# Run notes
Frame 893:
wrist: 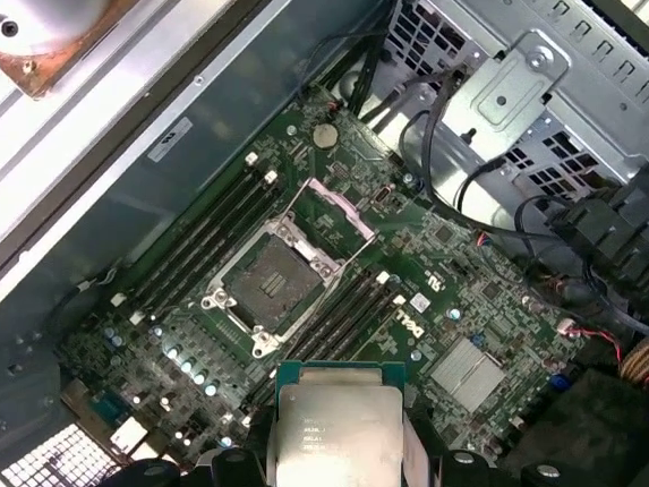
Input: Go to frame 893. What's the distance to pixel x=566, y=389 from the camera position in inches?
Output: 13.7 in
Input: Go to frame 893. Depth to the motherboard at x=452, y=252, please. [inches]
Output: 14.2 in
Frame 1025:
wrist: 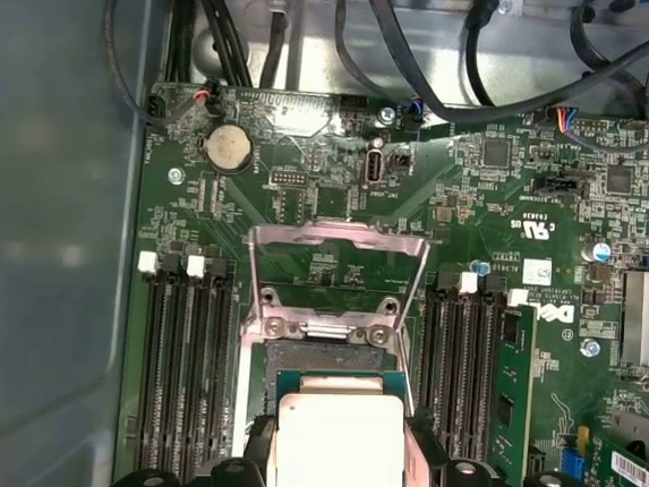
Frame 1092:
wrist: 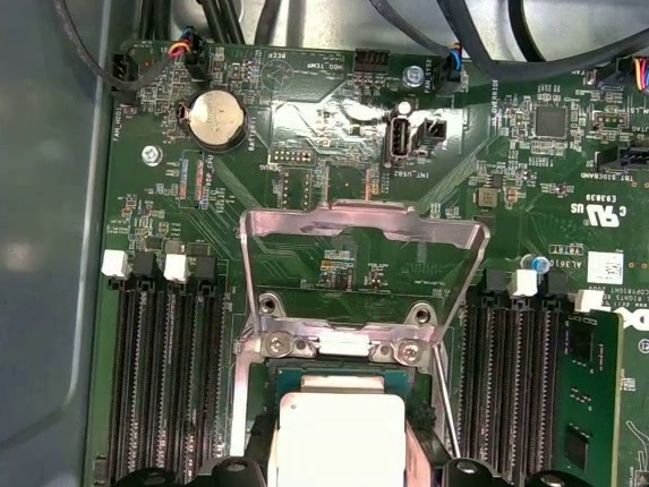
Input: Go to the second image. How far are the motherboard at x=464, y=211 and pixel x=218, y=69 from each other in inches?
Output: 5.5 in
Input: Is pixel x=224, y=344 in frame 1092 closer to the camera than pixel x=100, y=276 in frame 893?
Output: Yes
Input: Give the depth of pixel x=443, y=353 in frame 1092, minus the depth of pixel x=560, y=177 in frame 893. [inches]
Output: -7.0 in
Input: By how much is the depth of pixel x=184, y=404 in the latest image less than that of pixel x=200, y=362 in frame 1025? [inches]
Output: 1.6 in
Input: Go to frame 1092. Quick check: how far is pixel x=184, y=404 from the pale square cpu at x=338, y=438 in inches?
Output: 2.2 in
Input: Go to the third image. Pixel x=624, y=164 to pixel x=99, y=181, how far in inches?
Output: 7.4 in
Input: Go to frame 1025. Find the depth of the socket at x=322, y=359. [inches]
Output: 7.9 in
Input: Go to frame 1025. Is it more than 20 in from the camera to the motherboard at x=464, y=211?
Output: No
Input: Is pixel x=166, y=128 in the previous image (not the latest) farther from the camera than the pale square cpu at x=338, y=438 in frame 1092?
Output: Yes
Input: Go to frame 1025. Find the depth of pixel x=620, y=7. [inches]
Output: 9.0 in
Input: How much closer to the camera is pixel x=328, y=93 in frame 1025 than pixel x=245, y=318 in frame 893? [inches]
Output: 5.6 in
